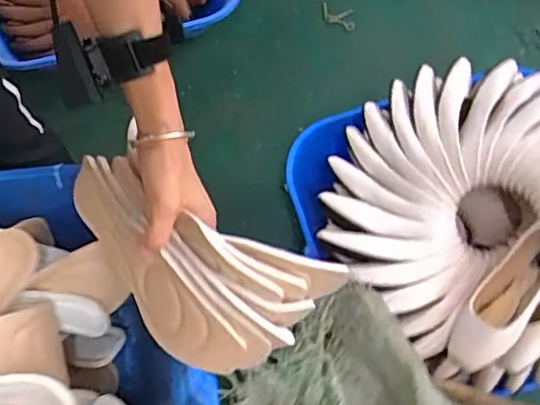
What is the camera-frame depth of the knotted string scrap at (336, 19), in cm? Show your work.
Edge pixels: (322, 13), (354, 21)
Actual size across the view ≈ 8.5 cm
Apparent size = √((354 - 322)² + (21 - 13)²) = 33 px
Focal length ≈ 580 px
Depth = focal length · actual size / apparent size = 580 · 8.5 / 33 = 149.4 cm
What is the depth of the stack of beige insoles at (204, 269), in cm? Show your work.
Edge pixels: (85, 156), (331, 294)
Actual size across the view ≈ 23.3 cm
Apparent size = √((331 - 85)² + (294 - 156)²) = 282 px
Depth = focal length · actual size / apparent size = 580 · 23.3 / 282 = 47.9 cm
